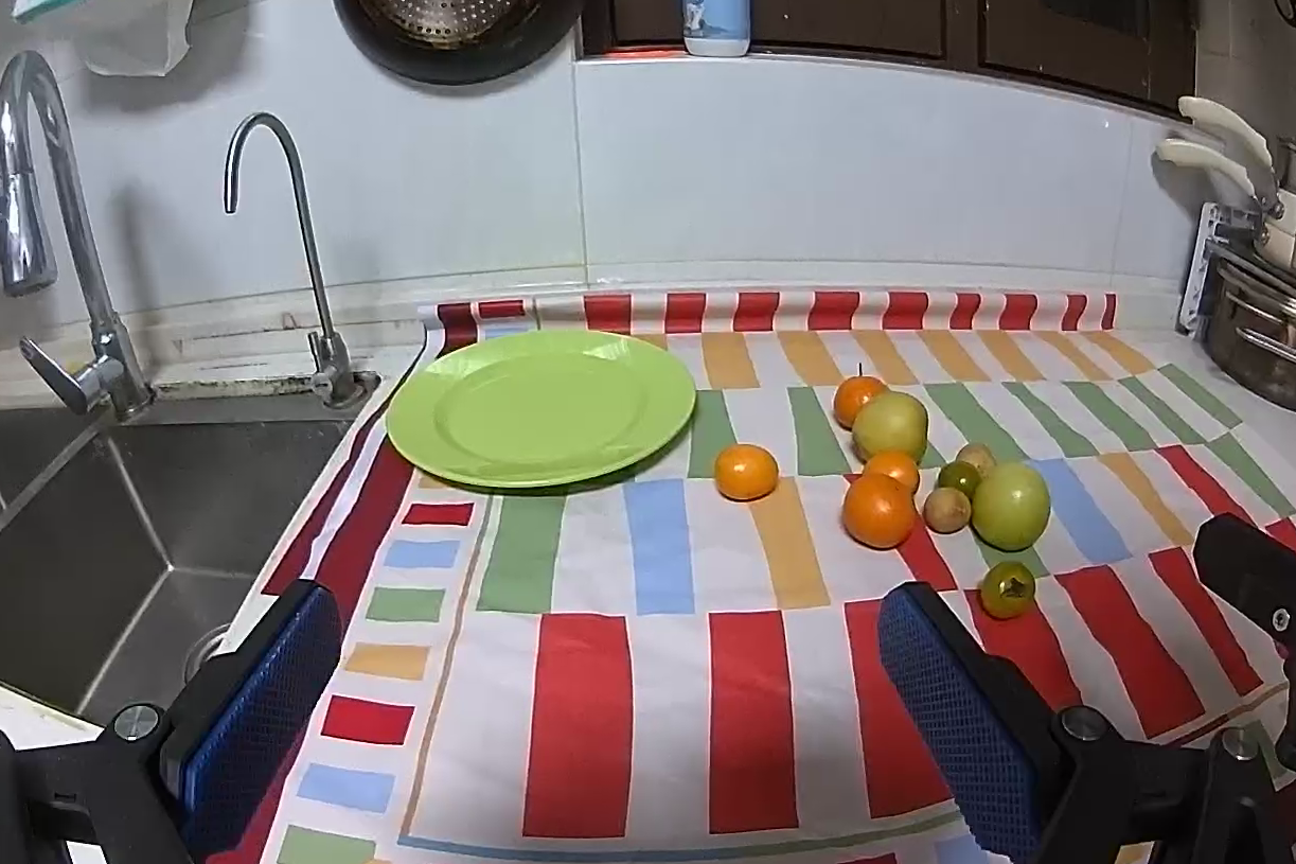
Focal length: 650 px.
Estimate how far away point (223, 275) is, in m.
0.59
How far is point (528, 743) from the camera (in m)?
0.24
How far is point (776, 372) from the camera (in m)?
0.51
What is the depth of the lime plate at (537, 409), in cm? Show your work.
Physical span ≈ 21.5 cm
Edge pixels: (387, 423), (695, 395)
Apparent span = √((695 - 387)² + (423 - 395)²) = 309 px
Distance = focal length · physical span / apparent span = 650 · 21.5 / 309 = 45.2 cm
